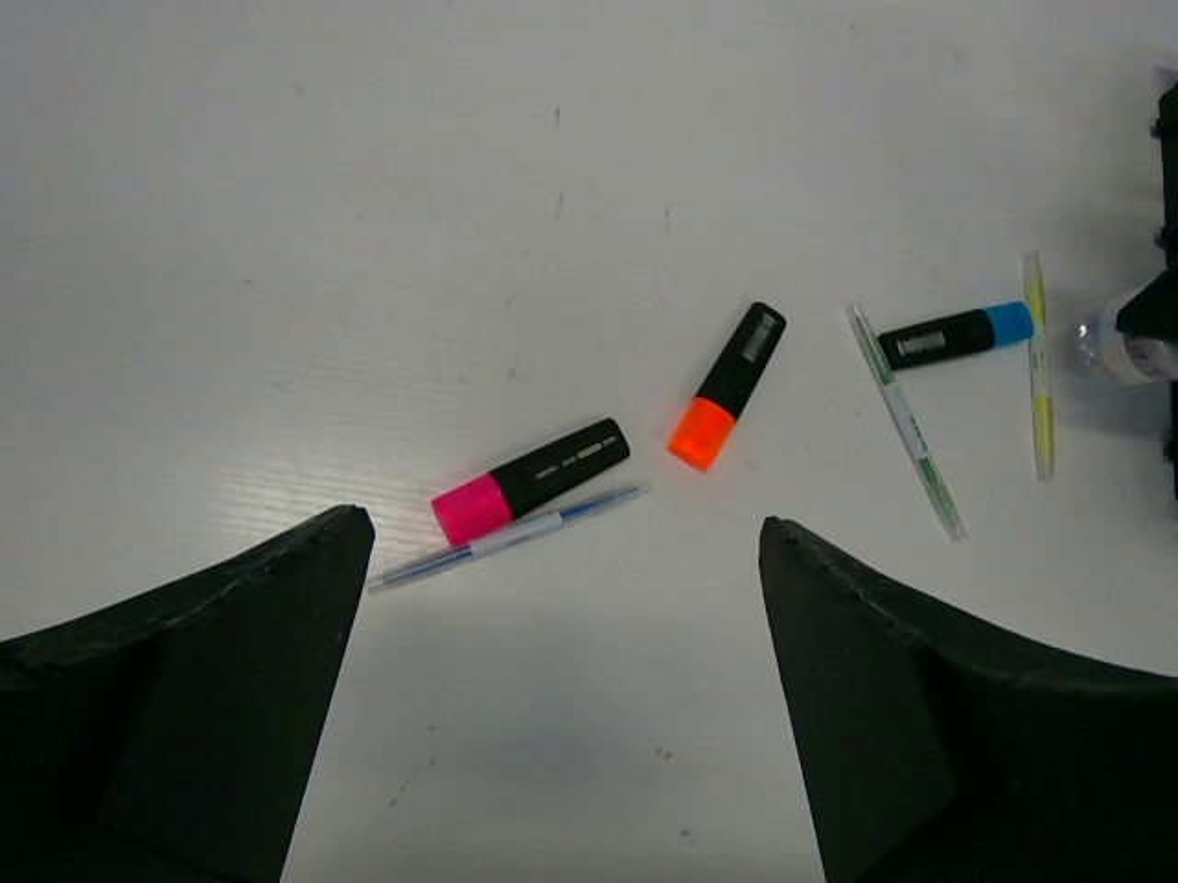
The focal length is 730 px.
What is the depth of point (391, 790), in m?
0.335
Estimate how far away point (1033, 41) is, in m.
0.515
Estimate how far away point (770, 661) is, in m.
0.388
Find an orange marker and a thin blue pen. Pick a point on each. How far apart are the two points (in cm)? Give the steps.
Orange marker: pixel (729, 385), depth ≈ 39.5 cm
Thin blue pen: pixel (538, 525), depth ≈ 36.8 cm
Gap in the image plane ≈ 12.6 cm
Depth gap = 39.5 − 36.8 = 2.7 cm
Distance = √(gap in the image plane² + depth gap²) = √(12.6² + 2.7²) = 12.9 cm
